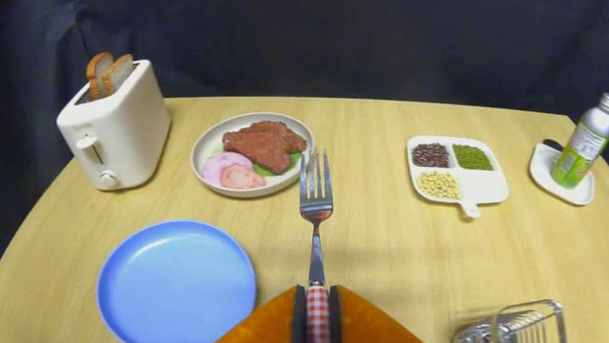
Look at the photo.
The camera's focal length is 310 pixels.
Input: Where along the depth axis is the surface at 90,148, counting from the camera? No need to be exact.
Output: 389 mm
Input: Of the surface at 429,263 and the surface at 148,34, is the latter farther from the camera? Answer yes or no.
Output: yes
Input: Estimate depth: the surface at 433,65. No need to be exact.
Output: 625 mm
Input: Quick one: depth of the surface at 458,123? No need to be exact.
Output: 570 mm
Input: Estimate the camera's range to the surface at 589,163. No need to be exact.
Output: 341 mm
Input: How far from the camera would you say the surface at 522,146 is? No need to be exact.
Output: 492 mm
